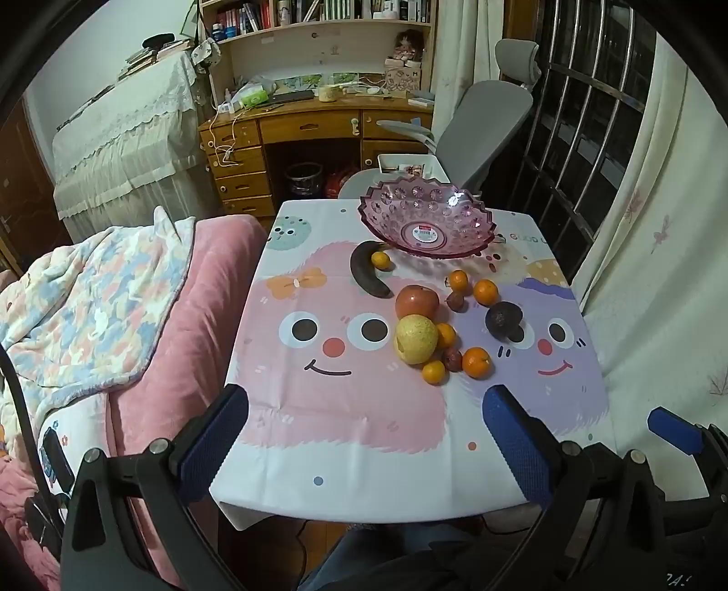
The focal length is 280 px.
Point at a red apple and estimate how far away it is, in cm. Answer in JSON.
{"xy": [417, 301], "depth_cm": 40.9}
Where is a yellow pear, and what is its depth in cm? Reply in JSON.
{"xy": [415, 339], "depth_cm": 36.1}
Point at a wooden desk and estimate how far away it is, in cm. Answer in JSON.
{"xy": [310, 123], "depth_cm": 109.5}
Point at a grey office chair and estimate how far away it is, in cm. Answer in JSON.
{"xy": [482, 132], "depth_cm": 67.8}
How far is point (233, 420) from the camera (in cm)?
9.2
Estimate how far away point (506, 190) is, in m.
0.983
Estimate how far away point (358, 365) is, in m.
0.411
